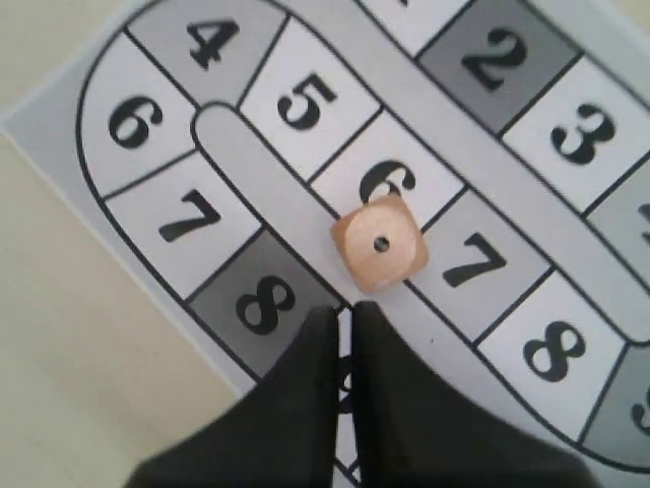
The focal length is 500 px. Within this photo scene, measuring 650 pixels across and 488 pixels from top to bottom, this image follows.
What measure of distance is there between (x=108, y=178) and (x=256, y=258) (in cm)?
7.1

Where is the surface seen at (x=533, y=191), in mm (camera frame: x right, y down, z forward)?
(84, -13, 202)

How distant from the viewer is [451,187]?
8.02 inches

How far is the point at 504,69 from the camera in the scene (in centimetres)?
20.4

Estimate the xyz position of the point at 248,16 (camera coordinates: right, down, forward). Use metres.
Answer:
(-0.032, -0.087, 0.211)

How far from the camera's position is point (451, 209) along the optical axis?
20.3cm

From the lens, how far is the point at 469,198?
0.666ft

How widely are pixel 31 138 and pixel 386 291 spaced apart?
16.2 cm

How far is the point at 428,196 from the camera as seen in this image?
0.670 feet

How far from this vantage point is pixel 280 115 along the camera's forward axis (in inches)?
8.23

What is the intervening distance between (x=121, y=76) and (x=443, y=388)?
19.3cm

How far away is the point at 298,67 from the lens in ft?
0.687

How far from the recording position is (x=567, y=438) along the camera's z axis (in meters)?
0.197

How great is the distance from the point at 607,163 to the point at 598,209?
0.019 metres

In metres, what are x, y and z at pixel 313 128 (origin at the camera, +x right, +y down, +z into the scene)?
(-0.005, -0.040, 0.208)

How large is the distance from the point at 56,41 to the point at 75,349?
0.427 feet

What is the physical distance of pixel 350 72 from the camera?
20.8 centimetres

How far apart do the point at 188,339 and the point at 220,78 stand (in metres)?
0.109
